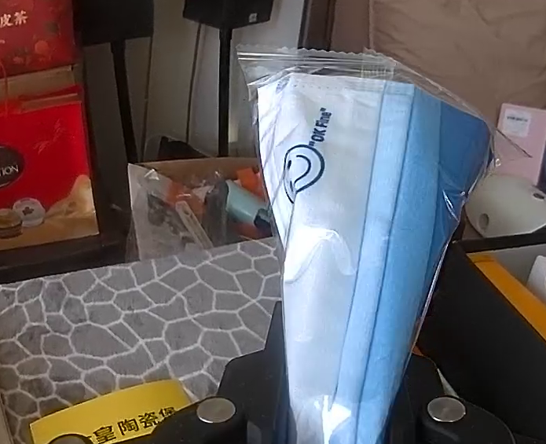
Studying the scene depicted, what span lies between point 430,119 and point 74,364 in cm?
35.5

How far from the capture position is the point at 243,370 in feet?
0.300

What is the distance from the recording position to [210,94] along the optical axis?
113.5cm

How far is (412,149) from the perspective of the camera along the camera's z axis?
0.280ft

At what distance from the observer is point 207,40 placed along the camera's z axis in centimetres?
106.3

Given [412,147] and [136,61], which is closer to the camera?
[412,147]

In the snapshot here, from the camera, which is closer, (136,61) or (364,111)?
(364,111)

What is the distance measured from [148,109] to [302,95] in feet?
3.595

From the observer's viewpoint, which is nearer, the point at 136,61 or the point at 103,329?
the point at 103,329

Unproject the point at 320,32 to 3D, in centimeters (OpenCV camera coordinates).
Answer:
(10.9, -45.3, 109.9)

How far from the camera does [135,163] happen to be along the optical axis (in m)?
1.034

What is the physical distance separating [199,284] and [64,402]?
0.171 m

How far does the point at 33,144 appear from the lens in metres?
0.662

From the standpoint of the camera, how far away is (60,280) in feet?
1.408

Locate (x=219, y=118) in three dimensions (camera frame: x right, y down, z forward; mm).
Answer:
(-128, -242, 1121)

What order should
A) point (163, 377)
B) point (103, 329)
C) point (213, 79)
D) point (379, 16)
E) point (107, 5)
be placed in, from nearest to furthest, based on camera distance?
point (163, 377) < point (103, 329) < point (107, 5) < point (379, 16) < point (213, 79)

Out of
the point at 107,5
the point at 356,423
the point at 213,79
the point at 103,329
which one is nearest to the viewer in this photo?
the point at 356,423

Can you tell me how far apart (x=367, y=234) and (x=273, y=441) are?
40mm

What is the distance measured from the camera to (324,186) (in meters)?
0.088

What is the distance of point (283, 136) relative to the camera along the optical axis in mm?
92

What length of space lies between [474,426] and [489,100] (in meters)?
1.035

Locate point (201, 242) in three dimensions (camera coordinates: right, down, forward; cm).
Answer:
(-11.4, 3.3, 76.8)

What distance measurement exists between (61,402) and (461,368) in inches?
12.90
